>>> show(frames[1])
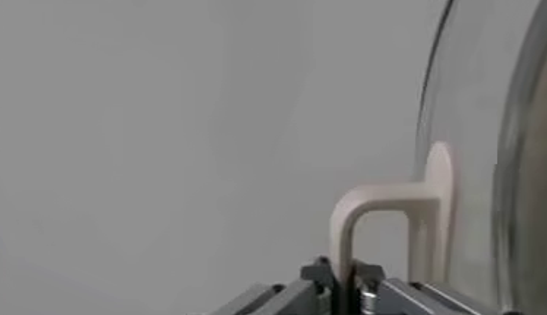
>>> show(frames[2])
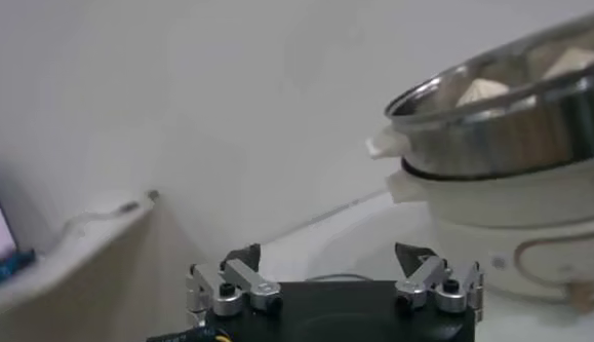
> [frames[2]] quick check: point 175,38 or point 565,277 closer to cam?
point 565,277
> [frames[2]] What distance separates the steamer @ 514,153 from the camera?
~10.9 inches
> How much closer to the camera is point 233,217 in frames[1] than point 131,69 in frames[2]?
5.3 inches
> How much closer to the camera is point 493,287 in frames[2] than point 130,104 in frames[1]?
9.0 inches
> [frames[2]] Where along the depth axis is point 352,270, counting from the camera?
~21.0 inches
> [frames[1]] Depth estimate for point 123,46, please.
~22.7 inches
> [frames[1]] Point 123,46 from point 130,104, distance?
~2.7 inches
